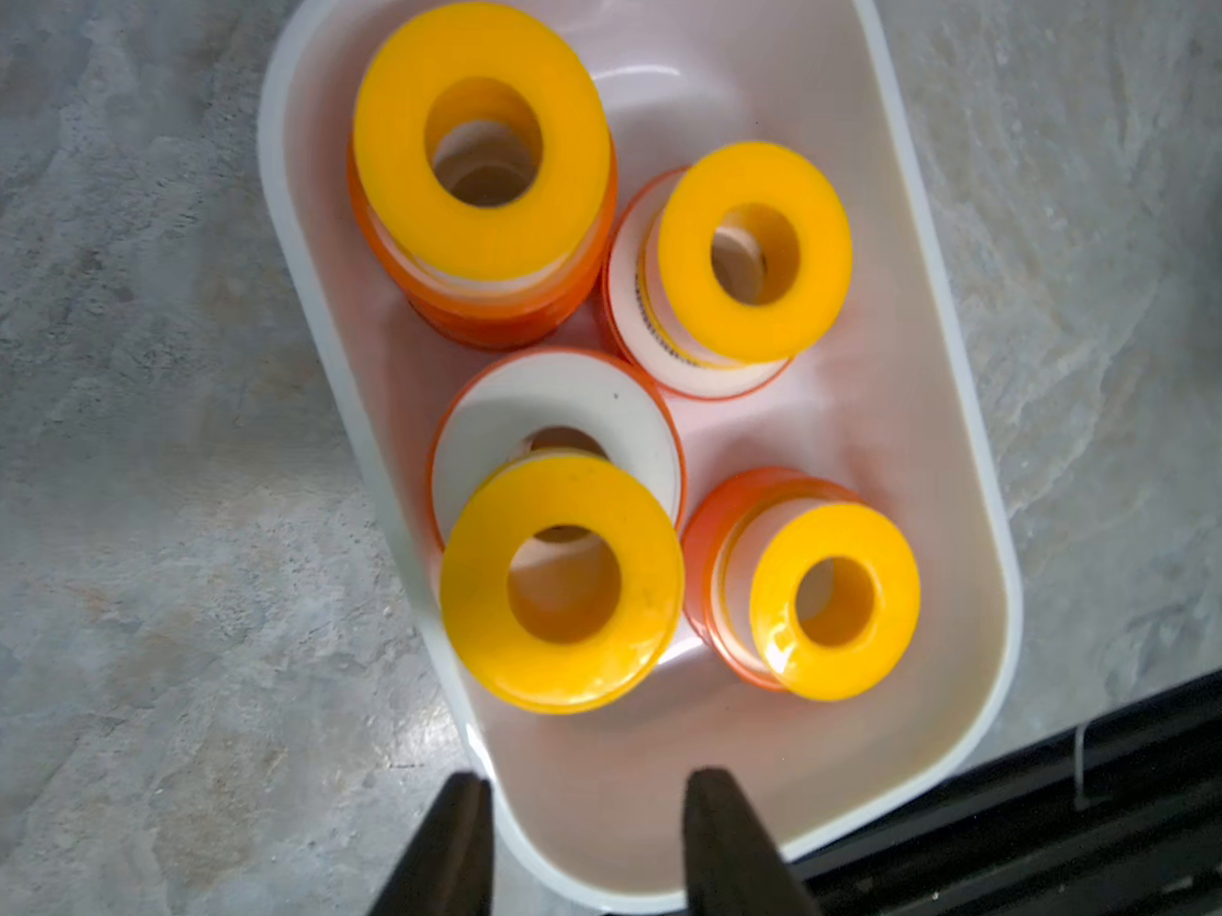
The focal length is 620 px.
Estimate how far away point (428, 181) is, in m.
0.144
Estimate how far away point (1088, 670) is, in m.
0.263
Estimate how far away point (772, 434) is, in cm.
23.4
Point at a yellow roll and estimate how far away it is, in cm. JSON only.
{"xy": [565, 653], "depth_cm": 14.5}
